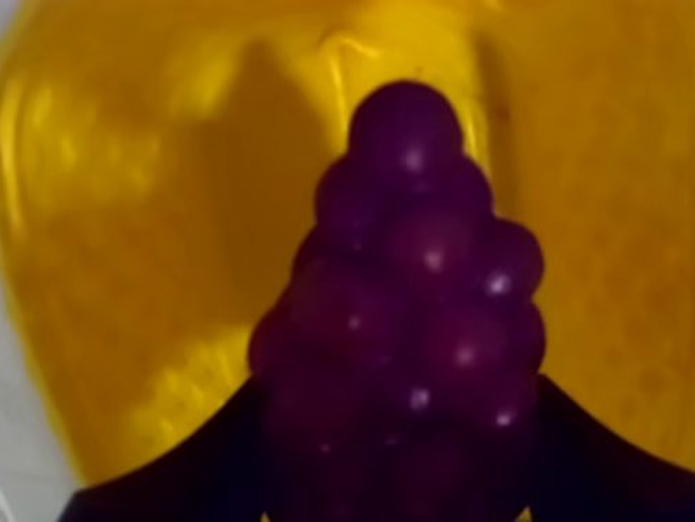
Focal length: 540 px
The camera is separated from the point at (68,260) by 16 centimeters.
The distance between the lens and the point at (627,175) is 14 centimeters.
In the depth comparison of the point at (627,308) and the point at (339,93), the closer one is the point at (627,308).
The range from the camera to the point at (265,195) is 23 centimeters.
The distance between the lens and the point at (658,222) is 13 centimeters.
